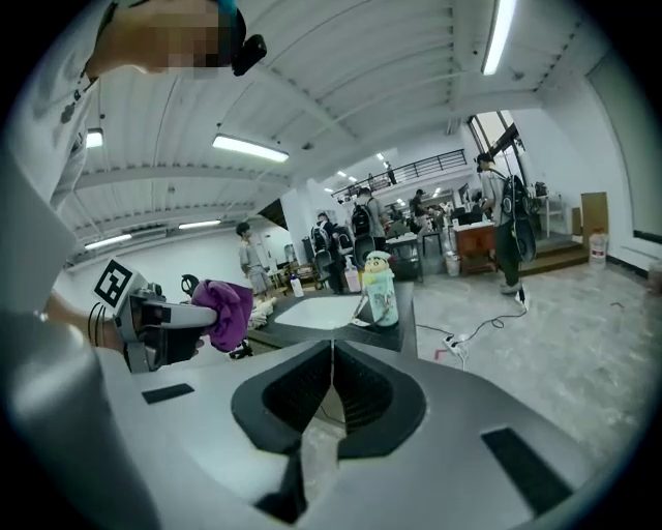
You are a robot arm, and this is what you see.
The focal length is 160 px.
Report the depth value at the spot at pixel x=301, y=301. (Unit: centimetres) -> Roughly 89.5 centimetres from the viewpoint.
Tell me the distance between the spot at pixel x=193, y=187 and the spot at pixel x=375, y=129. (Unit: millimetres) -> Estimated: 3667 millimetres.
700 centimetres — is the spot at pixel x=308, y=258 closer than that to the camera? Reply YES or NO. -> YES.
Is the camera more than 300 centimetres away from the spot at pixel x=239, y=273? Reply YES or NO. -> YES.
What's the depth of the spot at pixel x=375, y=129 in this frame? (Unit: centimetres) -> It's roughly 224.7 centimetres from the lens.
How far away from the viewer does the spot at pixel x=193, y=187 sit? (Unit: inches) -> Around 92.9 inches.
